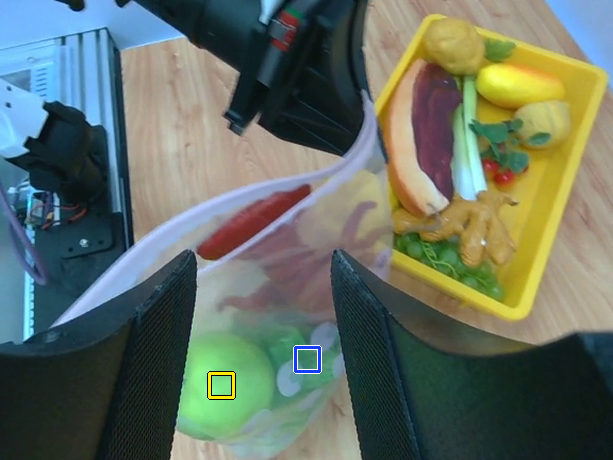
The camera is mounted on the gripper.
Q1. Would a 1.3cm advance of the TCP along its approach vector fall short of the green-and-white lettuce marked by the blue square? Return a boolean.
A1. true

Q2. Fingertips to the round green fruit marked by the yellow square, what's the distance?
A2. It measures 15.9cm.

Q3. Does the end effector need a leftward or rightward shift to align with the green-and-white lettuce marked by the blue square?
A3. Going by the photo, right.

